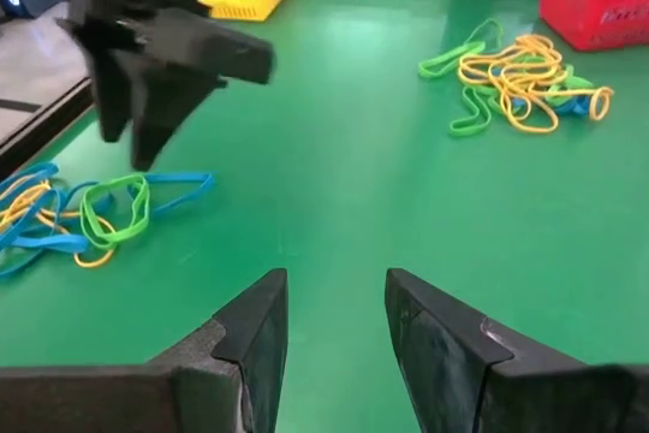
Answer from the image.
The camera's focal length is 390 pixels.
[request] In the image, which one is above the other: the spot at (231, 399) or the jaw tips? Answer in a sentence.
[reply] The jaw tips appear above the spot at (231, 399) in the image.
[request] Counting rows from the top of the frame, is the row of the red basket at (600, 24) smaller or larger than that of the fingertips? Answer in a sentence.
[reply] The row number is smaller for the red basket at (600, 24).
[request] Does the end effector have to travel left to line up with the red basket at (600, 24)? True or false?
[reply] false
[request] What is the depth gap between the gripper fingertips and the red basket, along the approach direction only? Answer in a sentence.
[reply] To be level with the red basket, the gripper must still advance 31.2 cm.
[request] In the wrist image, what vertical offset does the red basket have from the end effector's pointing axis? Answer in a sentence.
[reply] According to the wrist camera, the red basket sits relative to the claw's center line at 10.5 cm up.
